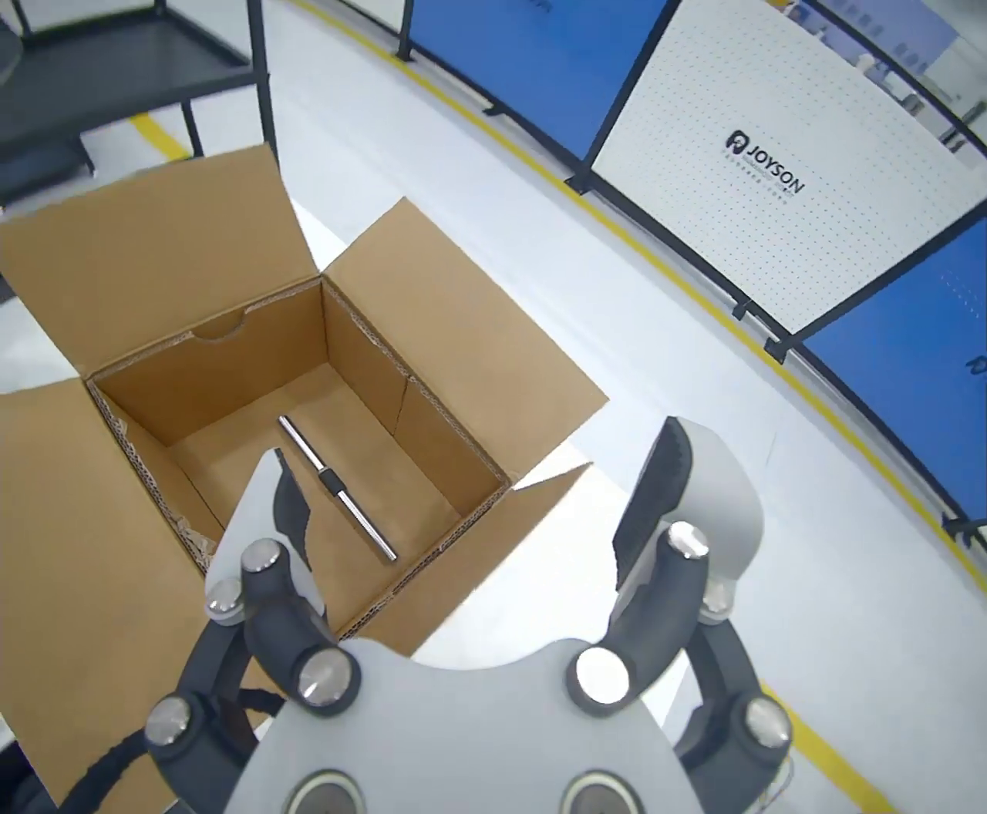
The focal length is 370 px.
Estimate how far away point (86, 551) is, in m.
0.224
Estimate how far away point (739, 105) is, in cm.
160.0
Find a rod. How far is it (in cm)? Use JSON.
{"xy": [327, 475], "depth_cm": 44.2}
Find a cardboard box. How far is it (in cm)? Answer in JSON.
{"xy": [197, 321], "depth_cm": 33.1}
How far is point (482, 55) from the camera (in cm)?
215.9
